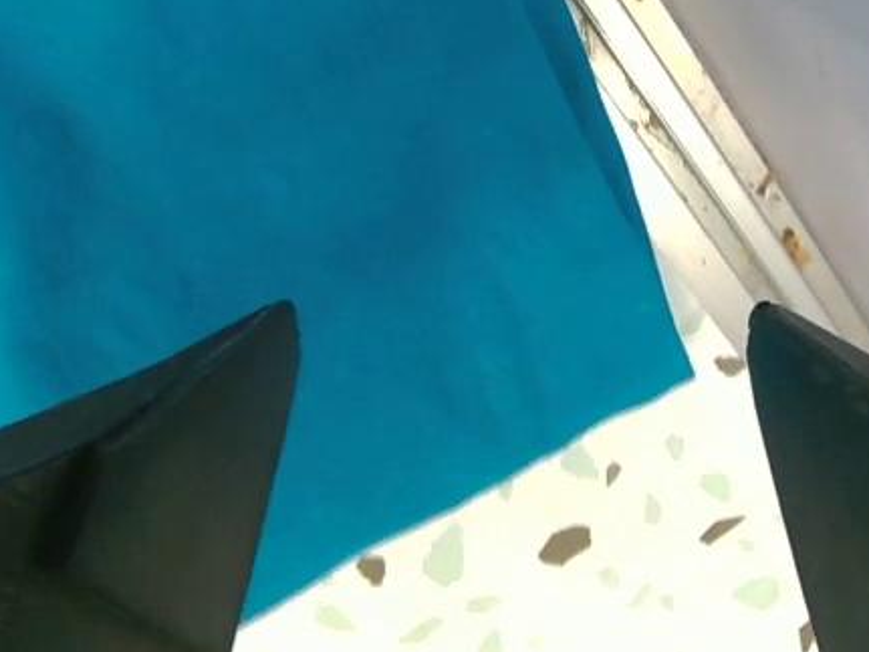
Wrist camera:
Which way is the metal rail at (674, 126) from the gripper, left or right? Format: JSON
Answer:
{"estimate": "right"}
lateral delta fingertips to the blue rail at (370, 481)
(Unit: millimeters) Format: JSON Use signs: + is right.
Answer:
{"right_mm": null}
